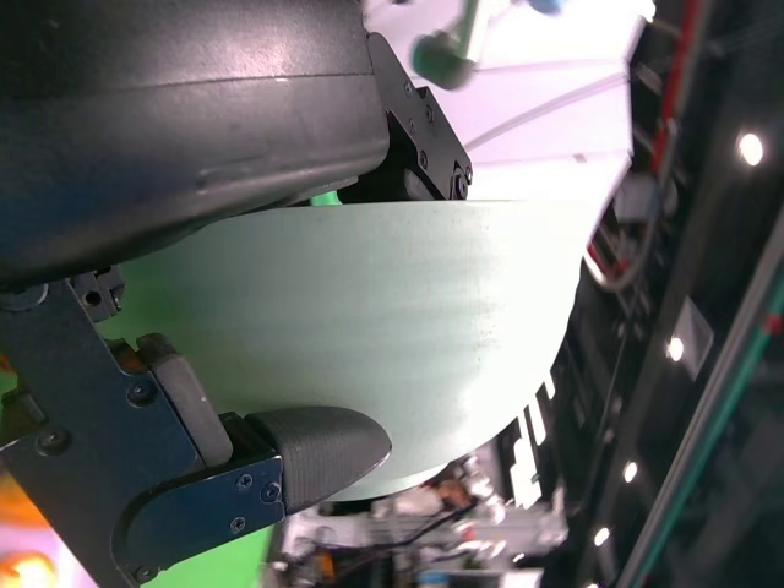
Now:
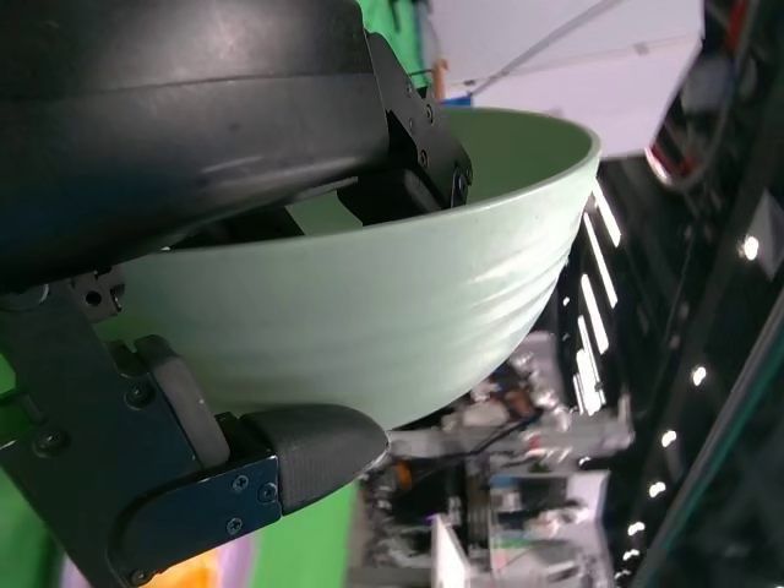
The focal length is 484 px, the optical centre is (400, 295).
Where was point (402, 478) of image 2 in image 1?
[324, 570]
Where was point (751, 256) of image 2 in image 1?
[676, 357]
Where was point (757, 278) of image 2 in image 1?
[682, 378]
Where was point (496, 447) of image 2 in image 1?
[428, 539]
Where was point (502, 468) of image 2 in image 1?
[433, 563]
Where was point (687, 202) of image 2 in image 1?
[620, 301]
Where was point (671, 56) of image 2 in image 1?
[605, 167]
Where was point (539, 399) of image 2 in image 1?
[475, 487]
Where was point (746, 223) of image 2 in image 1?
[672, 325]
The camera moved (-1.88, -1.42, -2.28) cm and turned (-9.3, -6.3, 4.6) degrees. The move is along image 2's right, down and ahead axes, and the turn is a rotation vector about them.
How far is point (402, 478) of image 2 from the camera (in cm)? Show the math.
Match in image 1: (324, 570)
Lens distortion: small
Corrected for the turn = (324, 570) rotated by (9.3, 6.3, -4.6) degrees = (399, 475)
Disparity in x = 399 - 402 = -3 px, too small to triangulate
Estimated depth ~ 290.3 cm
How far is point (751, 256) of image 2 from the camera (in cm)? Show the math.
Match in image 1: (676, 357)
Lens distortion: small
Corrected for the turn = (676, 357) rotated by (9.3, 6.3, -4.6) degrees = (751, 254)
Disparity in y = 254 - 256 = -2 px, too small to triangulate
Estimated depth ~ 356.0 cm
